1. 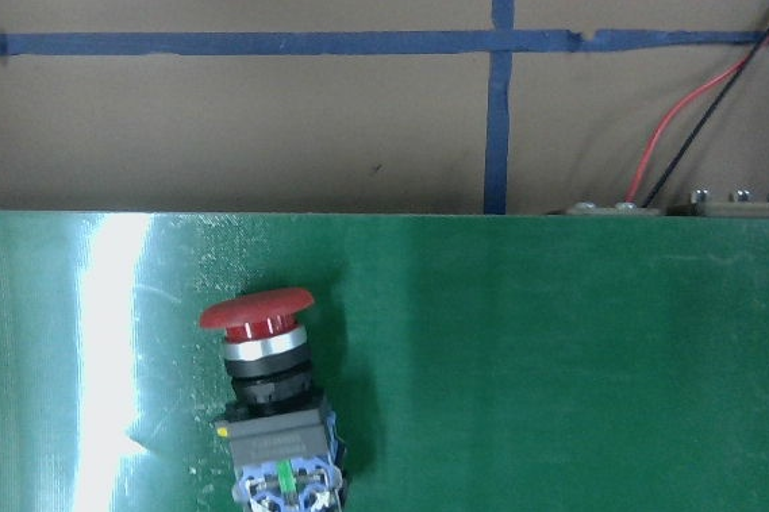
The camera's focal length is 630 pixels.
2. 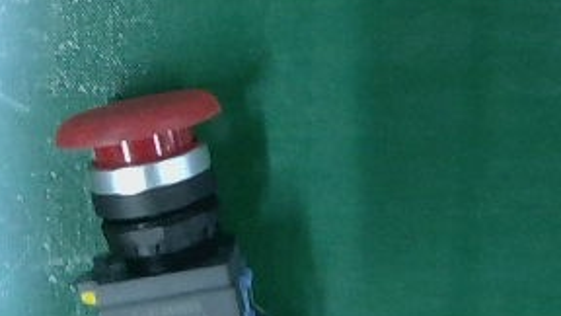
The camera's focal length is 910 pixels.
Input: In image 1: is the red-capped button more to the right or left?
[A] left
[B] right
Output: A
